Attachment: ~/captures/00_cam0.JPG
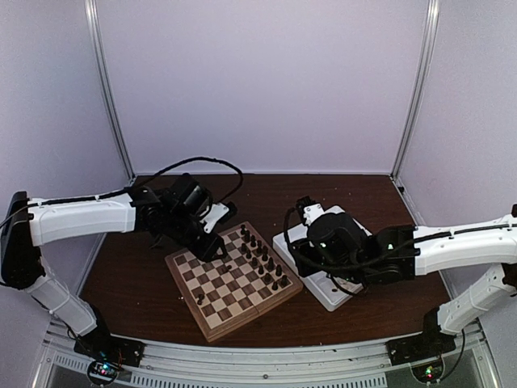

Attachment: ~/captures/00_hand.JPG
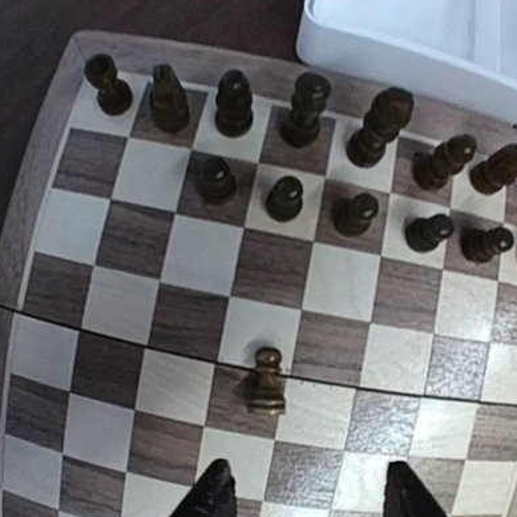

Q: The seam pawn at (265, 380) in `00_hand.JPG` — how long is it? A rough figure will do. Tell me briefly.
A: 27 mm end to end.
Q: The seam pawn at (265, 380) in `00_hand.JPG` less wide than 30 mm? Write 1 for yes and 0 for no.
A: 1
